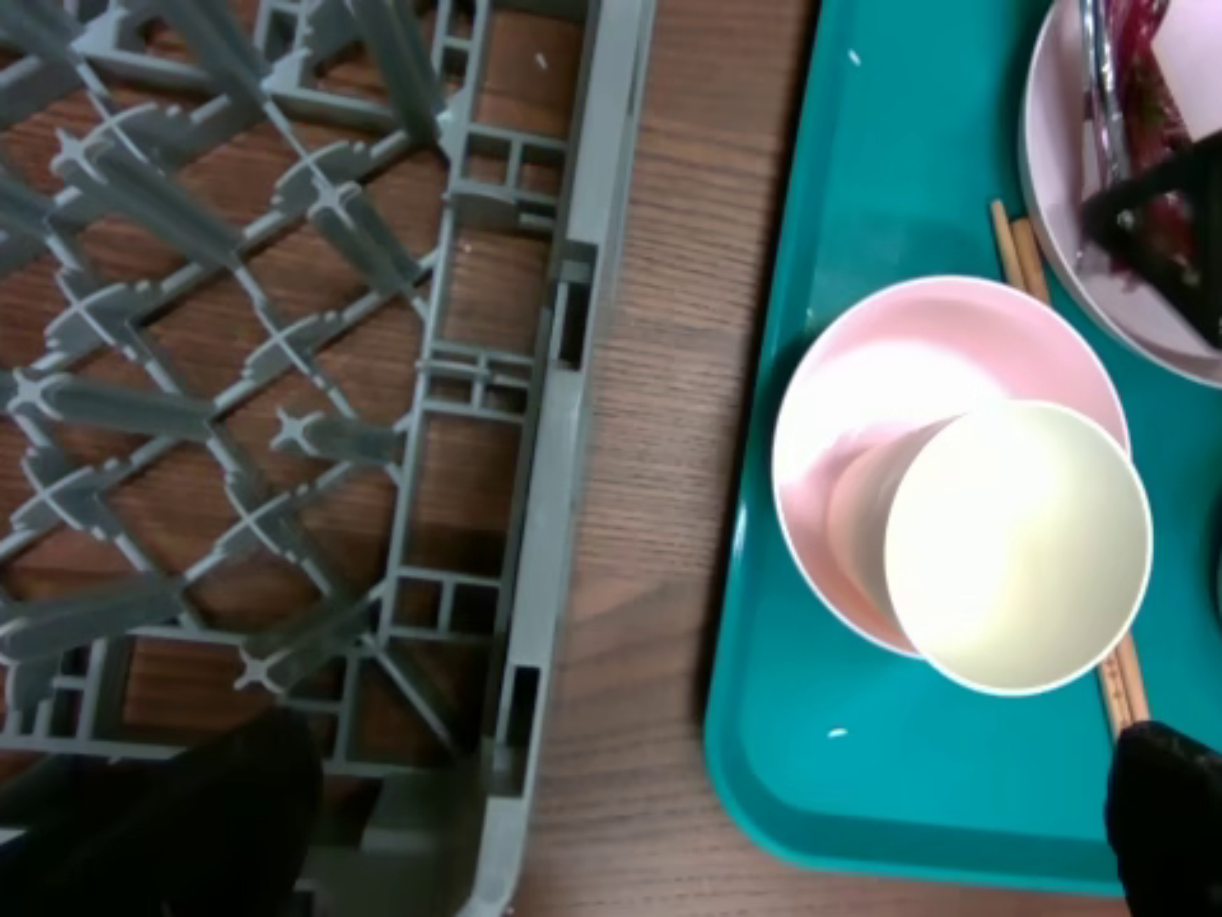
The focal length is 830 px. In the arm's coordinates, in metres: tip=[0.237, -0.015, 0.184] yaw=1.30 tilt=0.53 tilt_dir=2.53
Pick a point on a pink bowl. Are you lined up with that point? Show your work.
Pink bowl: at (950, 342)
Going straight down, the gripper lands at: (608, 580)
Offset right in the picture ≈ 0.110 m
Offset up in the picture ≈ 0.081 m
Picture right, in the arm's axes = (cos(yaw), sin(yaw)) = (cos(1.30), sin(1.30)) = (0.267, 0.964)
Picture up, in the arm's axes = (-sin(yaw), cos(yaw)) = (-0.964, 0.267)
Move = offset right × picture right + offset up × picture up = 0.110 × (0.267, 0.964) + 0.081 × (-0.964, 0.267) = (-0.049, 0.128) m
Target = tip + move = (0.237, -0.015) + (-0.049, 0.128) = (0.188, 0.113) m
Length of the move = √((-0.049)² + 0.128²) = 0.137 m
Lined up (within 0.02 m)? 0.137 ≥ 0.02, so no
